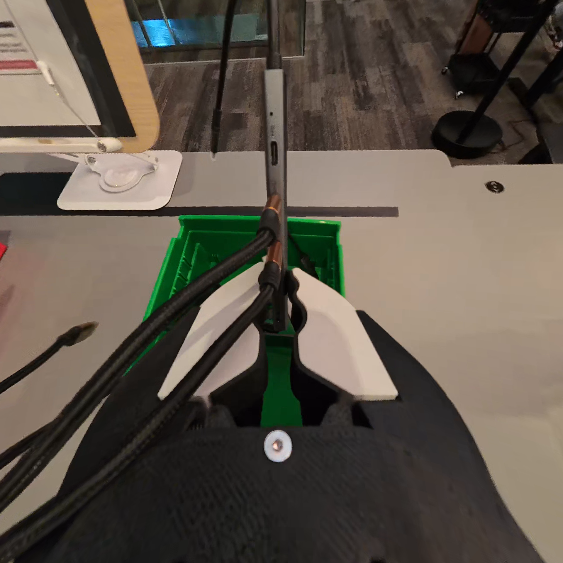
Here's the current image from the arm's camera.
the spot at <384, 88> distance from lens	1.837 m
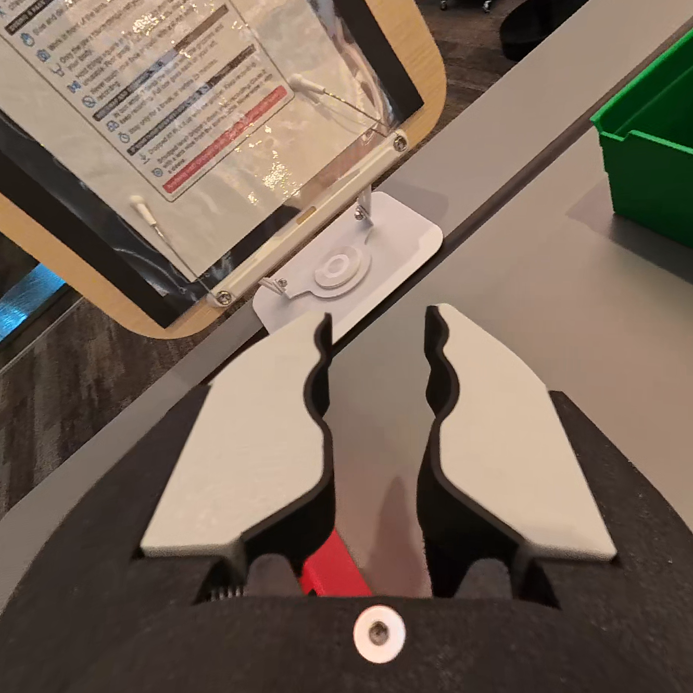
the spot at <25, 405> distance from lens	2.366 m
